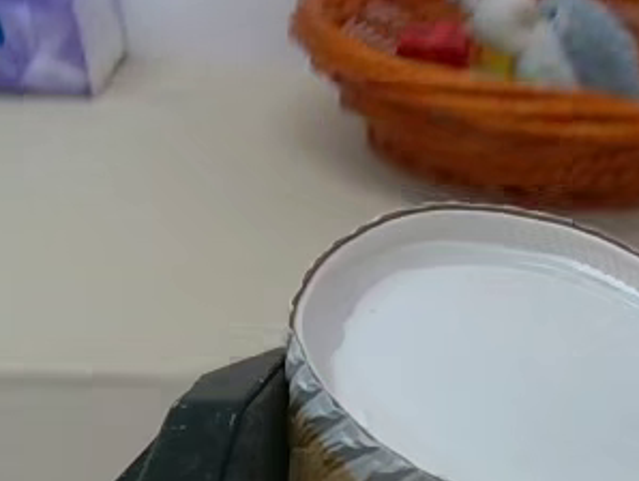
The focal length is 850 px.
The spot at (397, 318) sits 11 cm from the camera.
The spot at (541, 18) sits 45 cm from the camera.
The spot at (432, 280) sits 11 cm from the camera.
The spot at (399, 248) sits 12 cm from the camera.
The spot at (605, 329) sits 11 cm from the camera.
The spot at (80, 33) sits 58 cm from the camera.
